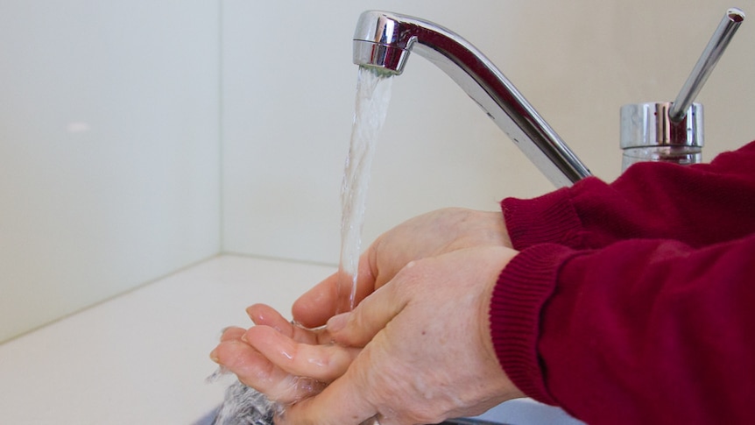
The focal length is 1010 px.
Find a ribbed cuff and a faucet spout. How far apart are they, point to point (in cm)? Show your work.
Ribbed cuff: pixel (525, 315), depth ≈ 48.9 cm
Faucet spout: pixel (473, 79), depth ≈ 62.5 cm
Difference in the image plane ≈ 13.3 cm
Depth difference = 62.5 − 48.9 = 13.6 cm
Distance = √(difference in the image plane² + depth difference²) = √(13.3² + 13.6²) = 19.0 cm
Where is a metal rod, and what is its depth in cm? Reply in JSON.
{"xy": [706, 63], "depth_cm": 63.2}
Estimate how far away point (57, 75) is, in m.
0.721
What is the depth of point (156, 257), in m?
0.891
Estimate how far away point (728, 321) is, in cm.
43.6
